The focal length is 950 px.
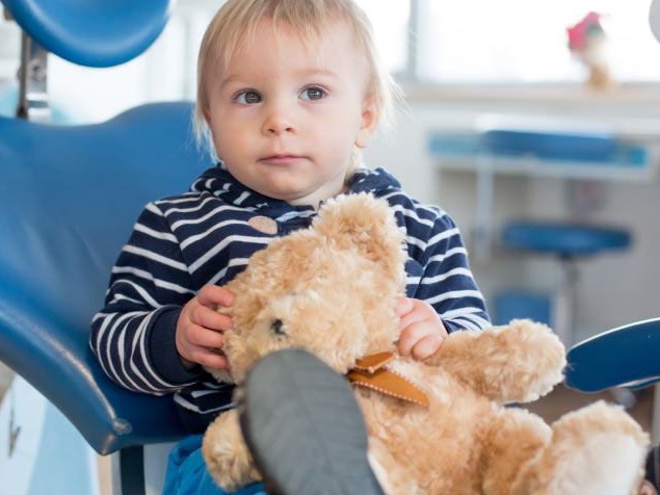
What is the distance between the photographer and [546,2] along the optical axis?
12.9 feet

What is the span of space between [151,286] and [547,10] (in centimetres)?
331

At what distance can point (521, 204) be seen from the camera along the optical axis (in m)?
4.10

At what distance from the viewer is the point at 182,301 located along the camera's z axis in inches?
39.3

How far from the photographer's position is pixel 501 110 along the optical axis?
13.0 ft

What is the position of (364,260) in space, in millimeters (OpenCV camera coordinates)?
(27, 10, 745)

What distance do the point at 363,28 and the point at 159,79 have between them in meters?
2.19

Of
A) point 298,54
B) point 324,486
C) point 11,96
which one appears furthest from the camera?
point 11,96

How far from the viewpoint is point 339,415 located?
0.58 meters

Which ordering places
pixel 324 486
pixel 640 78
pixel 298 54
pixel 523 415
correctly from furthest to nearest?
pixel 640 78 → pixel 298 54 → pixel 523 415 → pixel 324 486

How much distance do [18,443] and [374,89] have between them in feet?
2.23

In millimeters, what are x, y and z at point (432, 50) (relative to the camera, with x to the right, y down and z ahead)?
(470, -901, 4340)

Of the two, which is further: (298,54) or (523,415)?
(298,54)

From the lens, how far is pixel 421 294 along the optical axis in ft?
3.28

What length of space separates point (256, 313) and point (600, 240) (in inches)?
99.9

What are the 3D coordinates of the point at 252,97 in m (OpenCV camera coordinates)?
(-0.08, -0.15, 0.96)

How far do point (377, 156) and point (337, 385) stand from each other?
3340mm

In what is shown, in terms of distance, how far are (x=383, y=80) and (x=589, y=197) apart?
9.57 feet

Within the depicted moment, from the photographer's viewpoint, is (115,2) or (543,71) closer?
(115,2)

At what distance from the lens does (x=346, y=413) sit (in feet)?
1.92

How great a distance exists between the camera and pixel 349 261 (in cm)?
73

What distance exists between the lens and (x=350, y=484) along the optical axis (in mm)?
561

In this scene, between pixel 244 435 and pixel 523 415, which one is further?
pixel 523 415
